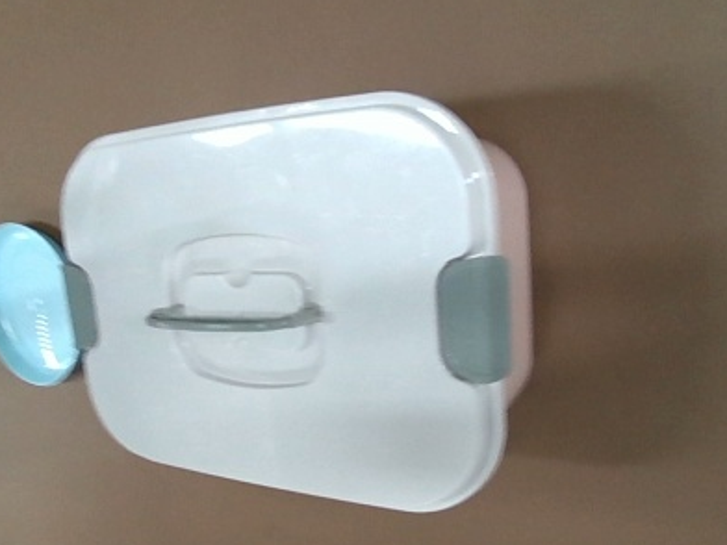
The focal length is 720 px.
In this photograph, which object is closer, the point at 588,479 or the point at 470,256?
the point at 470,256

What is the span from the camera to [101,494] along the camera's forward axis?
2.650 feet

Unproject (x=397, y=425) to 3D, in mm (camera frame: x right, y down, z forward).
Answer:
(20, 88, 408)

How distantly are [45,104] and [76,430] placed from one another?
0.363 m

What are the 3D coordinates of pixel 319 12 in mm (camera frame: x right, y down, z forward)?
(-34, -198, 567)

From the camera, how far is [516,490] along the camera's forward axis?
1.779 feet

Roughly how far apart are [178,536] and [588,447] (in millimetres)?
462

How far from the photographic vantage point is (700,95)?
446mm

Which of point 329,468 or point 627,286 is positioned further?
point 627,286

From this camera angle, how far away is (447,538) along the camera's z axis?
57.9 centimetres

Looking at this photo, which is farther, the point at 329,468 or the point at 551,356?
the point at 551,356

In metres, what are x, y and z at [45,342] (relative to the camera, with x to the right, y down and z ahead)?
(-0.361, 0.079, 0.796)

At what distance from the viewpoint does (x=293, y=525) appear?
26.06 inches

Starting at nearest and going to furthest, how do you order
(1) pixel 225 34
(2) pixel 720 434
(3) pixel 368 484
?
(3) pixel 368 484, (2) pixel 720 434, (1) pixel 225 34

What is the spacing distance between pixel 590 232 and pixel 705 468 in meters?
0.174

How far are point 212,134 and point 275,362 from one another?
0.145 meters

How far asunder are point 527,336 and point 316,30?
0.934 ft

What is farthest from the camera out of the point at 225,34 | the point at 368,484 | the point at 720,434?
the point at 225,34

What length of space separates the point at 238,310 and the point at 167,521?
0.412 meters

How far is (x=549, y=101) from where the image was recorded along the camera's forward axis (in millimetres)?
491

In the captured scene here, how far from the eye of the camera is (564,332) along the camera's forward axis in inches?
19.94

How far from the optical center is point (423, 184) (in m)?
0.377

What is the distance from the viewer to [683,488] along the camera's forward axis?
0.480 m
